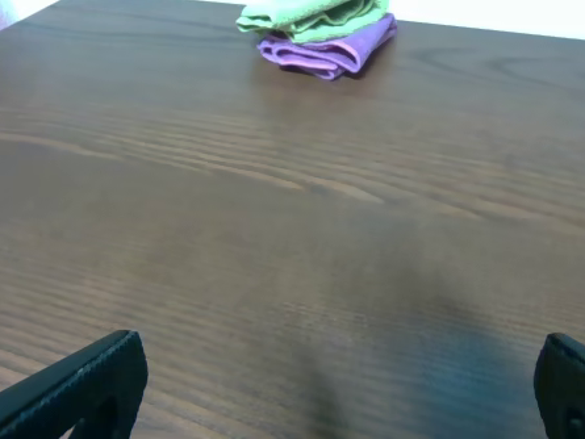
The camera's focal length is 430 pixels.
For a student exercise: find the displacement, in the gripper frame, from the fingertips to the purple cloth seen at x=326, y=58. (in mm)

left: 12mm, up: 13mm, forward: 385mm

